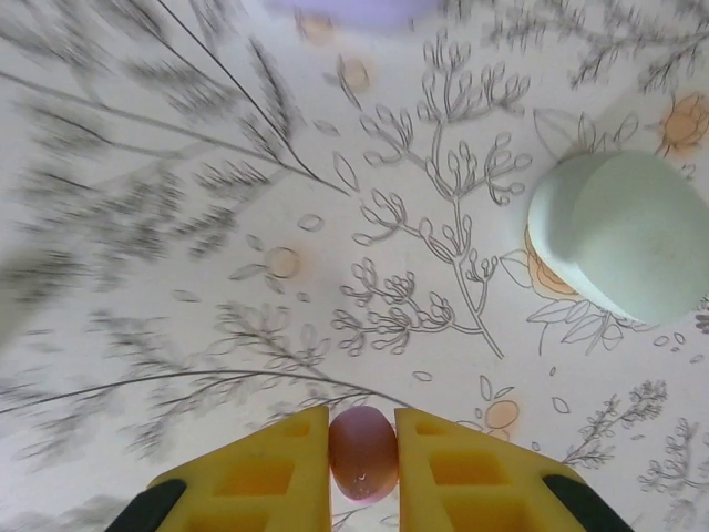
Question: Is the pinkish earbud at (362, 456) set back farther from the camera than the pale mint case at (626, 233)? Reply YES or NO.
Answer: NO

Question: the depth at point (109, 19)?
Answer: 101 mm

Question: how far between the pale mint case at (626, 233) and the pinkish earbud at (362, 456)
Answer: 95 mm

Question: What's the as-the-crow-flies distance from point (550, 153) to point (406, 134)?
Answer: 49 mm

